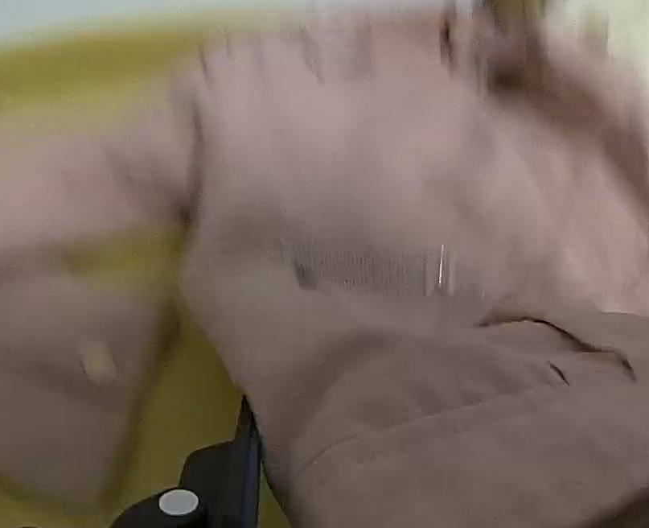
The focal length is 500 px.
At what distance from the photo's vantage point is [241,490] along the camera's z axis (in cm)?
8.1

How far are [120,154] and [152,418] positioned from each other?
0.446ft

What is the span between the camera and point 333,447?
9.3 centimetres

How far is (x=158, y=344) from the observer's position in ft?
0.672

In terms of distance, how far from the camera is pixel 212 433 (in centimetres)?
18.6

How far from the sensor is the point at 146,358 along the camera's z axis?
198 mm

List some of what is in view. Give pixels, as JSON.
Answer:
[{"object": "pink jacket", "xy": [408, 245]}]

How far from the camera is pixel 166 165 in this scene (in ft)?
0.775

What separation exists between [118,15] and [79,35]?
0.046 metres

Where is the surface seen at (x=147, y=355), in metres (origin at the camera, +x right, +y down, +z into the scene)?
(-0.075, 0.039, 0.198)

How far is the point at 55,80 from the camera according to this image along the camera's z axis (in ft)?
1.406

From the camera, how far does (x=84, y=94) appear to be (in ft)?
1.377

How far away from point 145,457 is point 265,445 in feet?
0.318

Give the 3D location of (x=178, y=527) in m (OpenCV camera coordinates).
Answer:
(-0.022, 0.041, 0.066)
